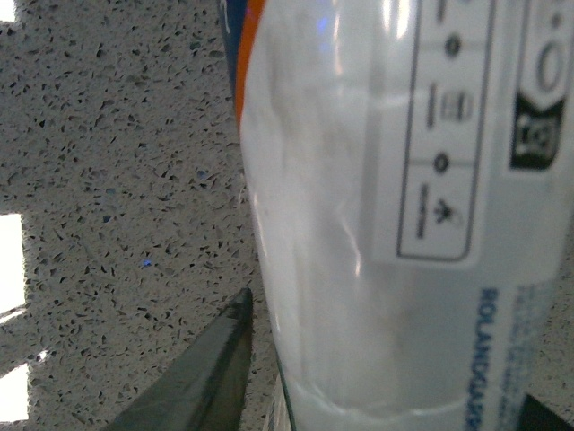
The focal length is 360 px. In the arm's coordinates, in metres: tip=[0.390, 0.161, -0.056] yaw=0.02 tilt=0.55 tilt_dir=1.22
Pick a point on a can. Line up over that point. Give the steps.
Can: at (377, 224)
Spot straight below the gripper: (289, 279)
Error right in the picture ≈ -0.005 m, ignoring height (the point only appears right of the landing spot because of the viewpoint)
Error up in the picture ≈ 0.023 m
Picture right, in the arm's axes = (cos(yaw), sin(yaw)) = (cos(0.02), sin(0.02)) = (1.000, 0.020)
Picture up, in the arm's axes = (-sin(yaw), cos(yaw)) = (-0.020, 1.000)
Move = error right × picture right + error up × picture up = -0.005 × (1.000, 0.020) + 0.023 × (-0.020, 1.000) = (-0.005, 0.023) m
New position = tip + move = (0.390, 0.161) + (-0.005, 0.023) = (0.385, 0.184) m
Distance to move = √((-0.005)² + 0.023²) = 0.024 m
Lined up before moving (within 0.02 m)? 0.024 ≥ 0.02, so no
